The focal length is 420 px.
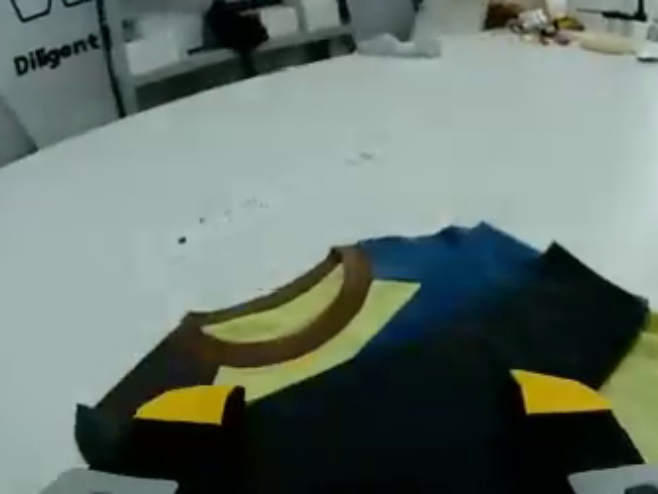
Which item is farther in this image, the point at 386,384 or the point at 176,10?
the point at 176,10

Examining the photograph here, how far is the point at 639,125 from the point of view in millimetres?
470

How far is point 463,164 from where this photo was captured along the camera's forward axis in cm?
42.4

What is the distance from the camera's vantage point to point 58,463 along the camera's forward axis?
0.18 m

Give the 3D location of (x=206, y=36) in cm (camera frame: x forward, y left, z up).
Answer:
(206.9, 71.3, 114.9)

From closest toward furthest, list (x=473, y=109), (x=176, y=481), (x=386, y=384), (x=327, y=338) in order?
(x=176, y=481) < (x=386, y=384) < (x=327, y=338) < (x=473, y=109)

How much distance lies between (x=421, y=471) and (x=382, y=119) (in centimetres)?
49.3

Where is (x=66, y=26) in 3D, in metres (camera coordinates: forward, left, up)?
(1.782, 1.527, 1.163)

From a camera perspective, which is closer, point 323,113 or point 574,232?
point 574,232

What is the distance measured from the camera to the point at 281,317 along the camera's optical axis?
267 millimetres

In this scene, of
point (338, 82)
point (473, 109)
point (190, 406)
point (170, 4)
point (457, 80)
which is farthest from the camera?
point (170, 4)

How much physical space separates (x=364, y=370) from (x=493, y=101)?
1.748ft

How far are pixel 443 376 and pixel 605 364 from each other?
9.3cm

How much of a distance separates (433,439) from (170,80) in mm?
2361

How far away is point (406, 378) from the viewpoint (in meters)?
0.21

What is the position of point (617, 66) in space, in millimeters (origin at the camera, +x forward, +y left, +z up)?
(795, -720, 436)

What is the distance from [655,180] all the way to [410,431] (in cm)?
37.4

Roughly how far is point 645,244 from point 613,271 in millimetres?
55

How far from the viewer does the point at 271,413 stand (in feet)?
0.68

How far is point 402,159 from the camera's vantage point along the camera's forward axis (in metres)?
0.45

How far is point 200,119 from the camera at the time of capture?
2.281 ft

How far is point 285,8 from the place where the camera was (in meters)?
2.10

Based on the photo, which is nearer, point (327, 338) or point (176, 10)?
point (327, 338)
